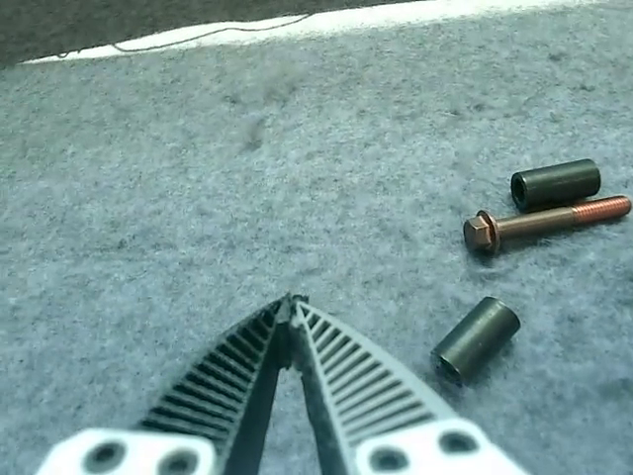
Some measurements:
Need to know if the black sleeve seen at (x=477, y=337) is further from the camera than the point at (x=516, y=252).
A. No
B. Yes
A. No
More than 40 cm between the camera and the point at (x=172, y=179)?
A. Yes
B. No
B. No
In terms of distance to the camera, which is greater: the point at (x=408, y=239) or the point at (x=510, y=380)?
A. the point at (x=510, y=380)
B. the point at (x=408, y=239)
B. the point at (x=408, y=239)
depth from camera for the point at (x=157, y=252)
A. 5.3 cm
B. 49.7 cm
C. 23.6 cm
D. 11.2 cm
C. 23.6 cm
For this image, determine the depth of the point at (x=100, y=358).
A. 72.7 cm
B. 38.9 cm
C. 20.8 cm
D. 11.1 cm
C. 20.8 cm
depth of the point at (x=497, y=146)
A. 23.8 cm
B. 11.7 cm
A. 23.8 cm
